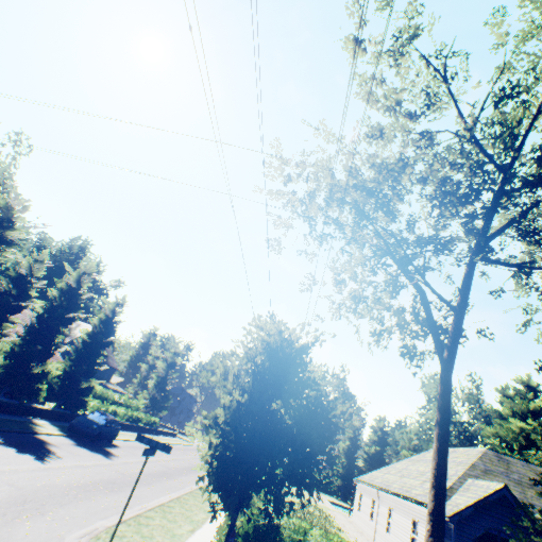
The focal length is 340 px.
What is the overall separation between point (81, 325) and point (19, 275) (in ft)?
145

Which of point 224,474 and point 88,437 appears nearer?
point 224,474

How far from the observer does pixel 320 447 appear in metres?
8.46

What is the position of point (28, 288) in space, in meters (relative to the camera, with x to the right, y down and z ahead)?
(-15.00, 0.95, 21.49)

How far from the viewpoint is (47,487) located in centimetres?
1197

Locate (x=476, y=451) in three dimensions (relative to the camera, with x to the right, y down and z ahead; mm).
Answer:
(14358, 12357, 24573)

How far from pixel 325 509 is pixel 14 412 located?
2934 centimetres

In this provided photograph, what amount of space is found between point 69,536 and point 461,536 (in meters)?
17.3

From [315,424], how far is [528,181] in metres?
11.2

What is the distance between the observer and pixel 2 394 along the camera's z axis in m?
23.2

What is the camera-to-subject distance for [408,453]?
5866cm

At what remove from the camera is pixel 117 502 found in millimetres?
13244

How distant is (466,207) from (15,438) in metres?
24.1

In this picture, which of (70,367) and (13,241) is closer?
(13,241)

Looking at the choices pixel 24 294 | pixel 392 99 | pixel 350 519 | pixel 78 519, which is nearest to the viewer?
pixel 78 519

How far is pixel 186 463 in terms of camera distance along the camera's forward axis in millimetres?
30701

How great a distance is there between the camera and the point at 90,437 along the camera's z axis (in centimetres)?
2344

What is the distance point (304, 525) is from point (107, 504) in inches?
272

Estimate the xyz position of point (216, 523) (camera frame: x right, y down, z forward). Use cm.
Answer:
(-221, 1024, 1495)

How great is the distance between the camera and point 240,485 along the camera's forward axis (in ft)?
25.2

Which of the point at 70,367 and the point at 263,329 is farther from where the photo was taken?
the point at 70,367

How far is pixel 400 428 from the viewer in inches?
3098

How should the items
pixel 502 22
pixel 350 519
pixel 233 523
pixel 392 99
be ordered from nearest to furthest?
pixel 233 523 → pixel 502 22 → pixel 392 99 → pixel 350 519
